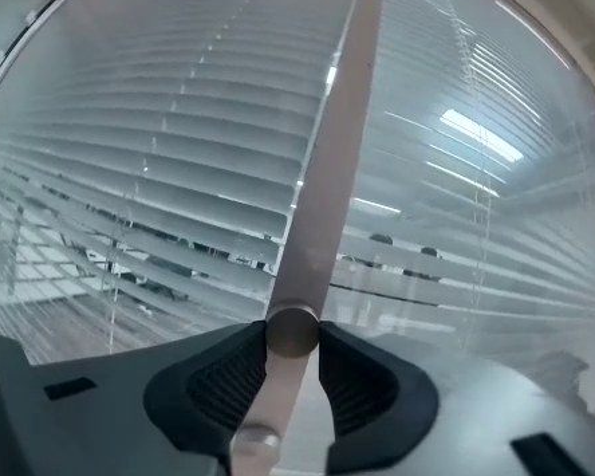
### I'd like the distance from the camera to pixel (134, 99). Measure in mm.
about 143 millimeters

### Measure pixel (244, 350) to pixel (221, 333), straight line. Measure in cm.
about 1.3 centimeters

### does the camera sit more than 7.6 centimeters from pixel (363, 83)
yes

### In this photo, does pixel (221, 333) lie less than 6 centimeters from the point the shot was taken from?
no

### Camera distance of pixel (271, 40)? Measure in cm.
about 14.3 centimeters

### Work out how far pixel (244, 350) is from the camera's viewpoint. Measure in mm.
about 87 millimeters

